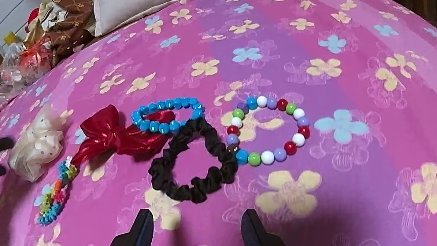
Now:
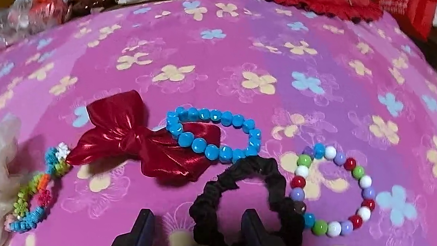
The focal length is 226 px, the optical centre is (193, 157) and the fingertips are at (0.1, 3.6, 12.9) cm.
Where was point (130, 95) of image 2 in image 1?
[108, 108]
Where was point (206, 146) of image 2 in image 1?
[159, 125]
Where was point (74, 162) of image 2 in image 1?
[78, 164]
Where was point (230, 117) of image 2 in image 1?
[179, 101]
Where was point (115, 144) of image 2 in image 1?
[101, 144]
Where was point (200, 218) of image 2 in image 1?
[154, 172]
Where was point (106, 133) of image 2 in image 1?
[96, 139]
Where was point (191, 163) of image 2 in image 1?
[152, 141]
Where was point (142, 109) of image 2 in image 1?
[117, 115]
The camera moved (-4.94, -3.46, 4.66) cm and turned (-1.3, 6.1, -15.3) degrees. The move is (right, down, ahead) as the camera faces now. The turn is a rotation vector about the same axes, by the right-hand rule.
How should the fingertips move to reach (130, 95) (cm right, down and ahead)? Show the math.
Same point in image 1: (108, 108)
Lens distortion: too large to triangulate
Estimated depth: about 17.7 cm
Right of the camera: about -5.2 cm
Down from the camera: about -5.2 cm
Offset = (right, down, depth) - fingertips = (-5.2, -5.2, 17.7) - (0.1, 3.6, 12.9) = (-5.3, -8.8, 4.8) cm
Between the fingers? no
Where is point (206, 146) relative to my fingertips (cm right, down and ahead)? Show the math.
Same point in image 1: (159, 125)
Lens distortion: small
Corrected for the turn = (159, 125) rotated by (1.3, -6.1, 15.3) degrees = (145, 108)
Shift in x = 145 - 206 = -61 px
Pixels from centre = 145 - 193 = -48 px
Depth = (focal length * move right - pixels from centre * move ahead) / shift = (226 * (-4.94) - (-48) * 4.66) / (-61) = (-1116.44 - (-223.68)) / (-61) = -892.76 / (-61) = 14.6 cm
Right of the camera = (x - centre x) * depth / focal length = (206 - 193) * 14.6 / 226 = 0.8 cm
Down from the camera = (y - centre y) * depth / focal length = (146 - 157) * 14.6 / 226 = -0.7 cm
Offset = (right, down, depth) - fingertips = (0.8, -0.7, 14.6) - (0.1, 3.6, 12.9) = (0.7, -4.3, 1.7) cm
Between the fingers? no
